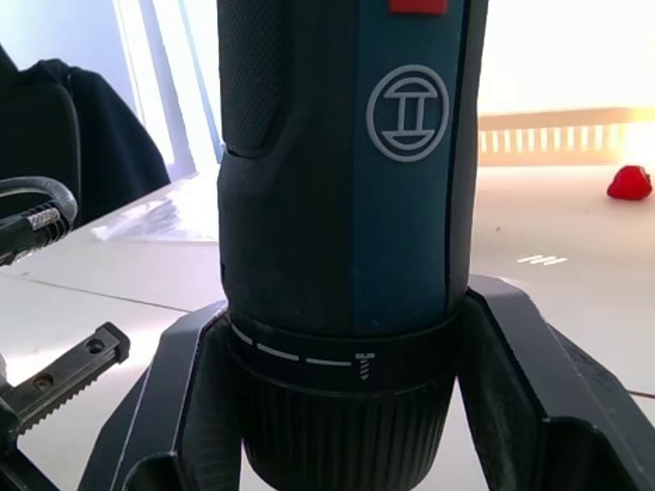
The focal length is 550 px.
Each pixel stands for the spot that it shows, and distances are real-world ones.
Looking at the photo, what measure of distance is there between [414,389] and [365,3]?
0.166ft

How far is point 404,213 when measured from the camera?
0.070 m

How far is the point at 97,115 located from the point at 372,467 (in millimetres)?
934

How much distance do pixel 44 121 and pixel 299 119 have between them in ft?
3.133

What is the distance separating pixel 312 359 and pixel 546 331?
0.101 feet

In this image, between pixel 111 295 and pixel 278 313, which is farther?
pixel 111 295

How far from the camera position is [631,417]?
63 millimetres

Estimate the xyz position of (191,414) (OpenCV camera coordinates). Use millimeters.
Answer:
(-16, 20, 64)

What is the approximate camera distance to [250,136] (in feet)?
0.231

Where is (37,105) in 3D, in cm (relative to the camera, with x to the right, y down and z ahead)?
(-47.6, -22.9, 88.4)

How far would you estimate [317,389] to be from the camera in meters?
0.075

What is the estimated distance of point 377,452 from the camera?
0.269ft

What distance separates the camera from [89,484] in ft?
0.189

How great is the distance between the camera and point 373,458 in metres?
0.082

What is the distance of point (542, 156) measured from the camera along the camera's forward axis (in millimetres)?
466

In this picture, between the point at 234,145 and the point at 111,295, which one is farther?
the point at 111,295

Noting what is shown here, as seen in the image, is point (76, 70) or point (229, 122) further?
point (76, 70)

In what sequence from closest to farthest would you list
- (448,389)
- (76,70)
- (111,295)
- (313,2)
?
(313,2) → (448,389) → (111,295) → (76,70)

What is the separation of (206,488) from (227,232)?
1.31 inches

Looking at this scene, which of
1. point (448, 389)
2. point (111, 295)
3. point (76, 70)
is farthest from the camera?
point (76, 70)

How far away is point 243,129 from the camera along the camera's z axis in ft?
0.232

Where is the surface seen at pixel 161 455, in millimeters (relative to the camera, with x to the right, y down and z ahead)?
(-18, 23, 58)

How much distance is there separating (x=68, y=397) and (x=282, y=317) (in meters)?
0.117
